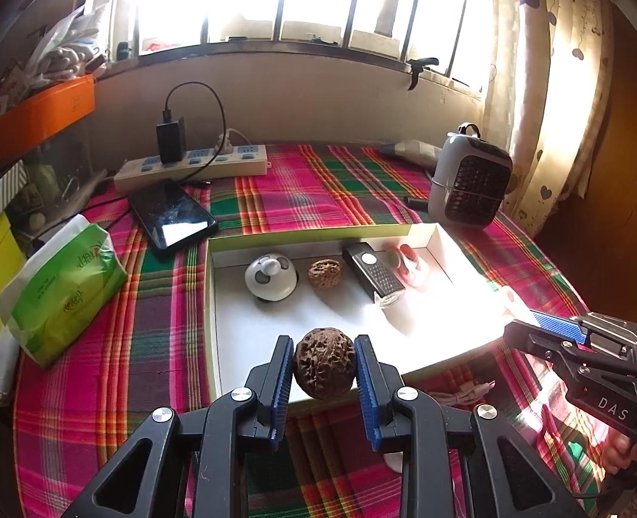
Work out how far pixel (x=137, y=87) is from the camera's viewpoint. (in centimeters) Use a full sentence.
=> Measured from the camera, pixel (x=137, y=87) is 33.5 centimeters away.
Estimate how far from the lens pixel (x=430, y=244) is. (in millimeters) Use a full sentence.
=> From the viewpoint of this photo, pixel (x=430, y=244) is 289 millimeters away.
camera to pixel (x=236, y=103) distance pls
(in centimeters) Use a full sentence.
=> The range from the camera to pixel (x=236, y=103) is 43.6 centimeters.
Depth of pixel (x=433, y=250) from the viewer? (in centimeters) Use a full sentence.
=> From where the picture was taken, pixel (x=433, y=250) is about 28.5 centimeters away.
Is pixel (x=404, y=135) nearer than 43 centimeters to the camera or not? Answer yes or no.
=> No.
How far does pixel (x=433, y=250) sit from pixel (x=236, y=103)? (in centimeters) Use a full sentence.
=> The real-world distance between pixel (x=236, y=103) and pixel (x=433, y=250) is approximately 43.9 centimeters.
